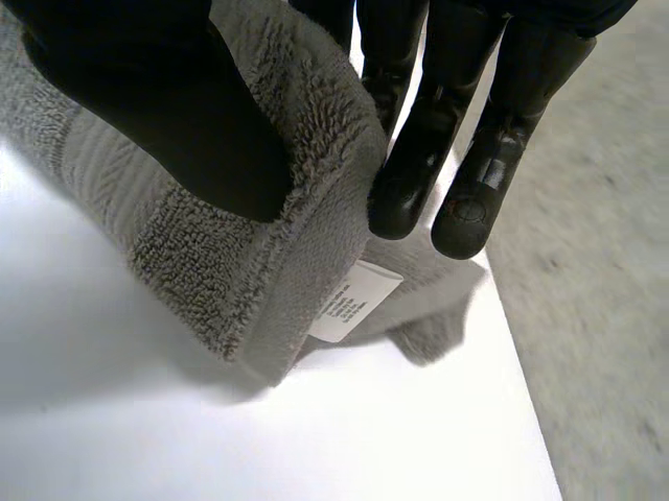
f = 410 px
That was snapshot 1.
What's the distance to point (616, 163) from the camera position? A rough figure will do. 491 mm
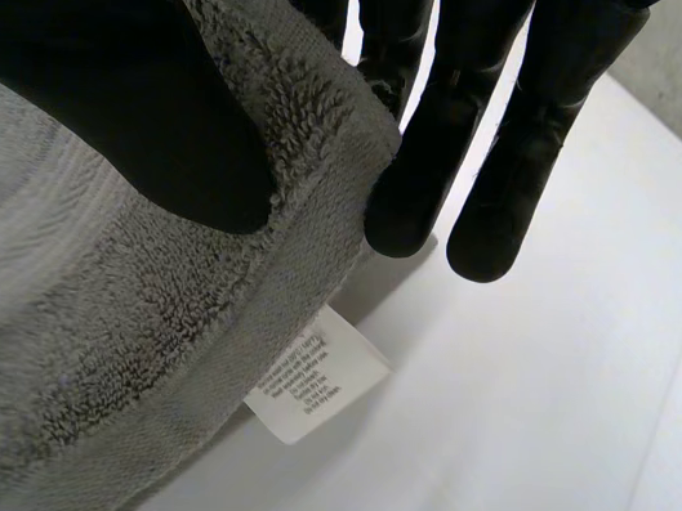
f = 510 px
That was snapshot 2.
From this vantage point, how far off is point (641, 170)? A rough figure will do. 478 mm
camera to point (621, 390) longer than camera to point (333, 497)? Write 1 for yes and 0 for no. 1
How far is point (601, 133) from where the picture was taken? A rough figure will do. 484 mm
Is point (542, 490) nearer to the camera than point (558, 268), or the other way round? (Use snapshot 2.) point (542, 490)
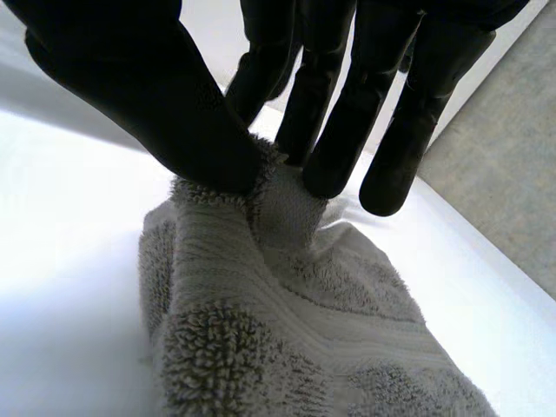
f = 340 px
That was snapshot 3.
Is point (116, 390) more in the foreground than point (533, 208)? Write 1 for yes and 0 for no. 1
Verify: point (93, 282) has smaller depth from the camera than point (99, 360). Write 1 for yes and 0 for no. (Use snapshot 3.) 0
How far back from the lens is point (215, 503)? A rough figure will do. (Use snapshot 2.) 173 mm
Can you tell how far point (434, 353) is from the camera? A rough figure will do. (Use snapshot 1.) 342 mm
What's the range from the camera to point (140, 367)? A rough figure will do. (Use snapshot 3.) 137 mm
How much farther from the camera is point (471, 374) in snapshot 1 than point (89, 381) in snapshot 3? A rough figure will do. 267 mm
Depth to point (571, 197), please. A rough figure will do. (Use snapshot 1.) 517 mm
